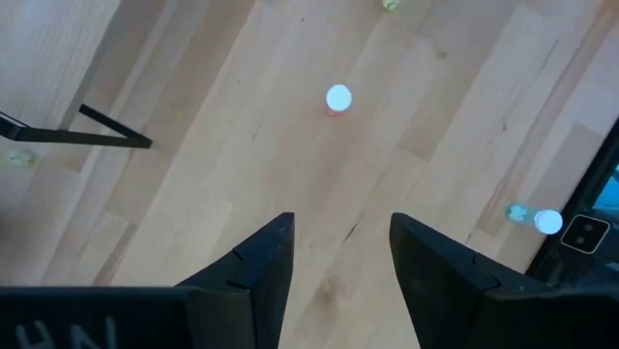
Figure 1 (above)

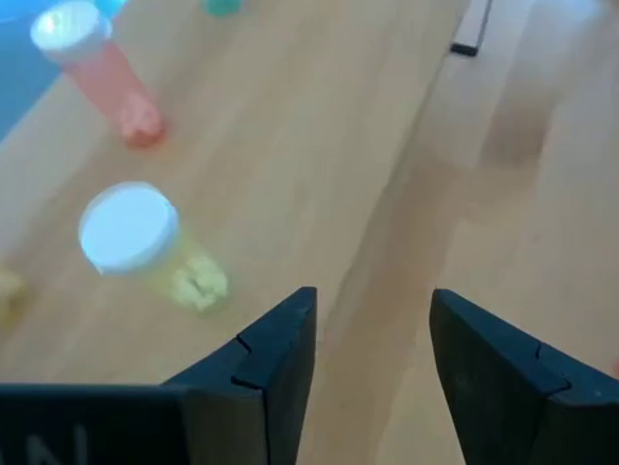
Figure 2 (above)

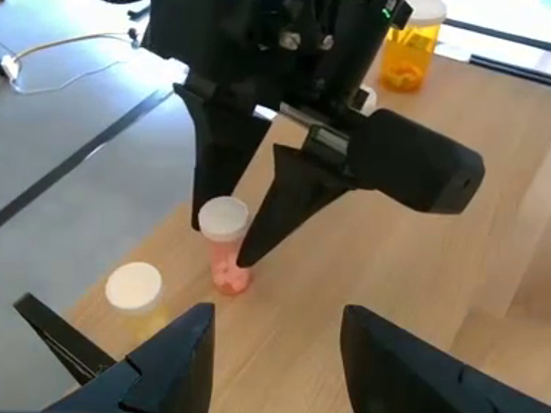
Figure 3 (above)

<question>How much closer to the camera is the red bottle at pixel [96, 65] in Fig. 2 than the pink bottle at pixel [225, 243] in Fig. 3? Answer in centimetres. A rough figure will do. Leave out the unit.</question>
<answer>8</answer>
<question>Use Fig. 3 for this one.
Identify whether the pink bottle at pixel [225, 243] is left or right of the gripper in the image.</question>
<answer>left</answer>
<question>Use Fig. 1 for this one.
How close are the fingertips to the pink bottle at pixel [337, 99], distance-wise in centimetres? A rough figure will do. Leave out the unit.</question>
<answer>25</answer>
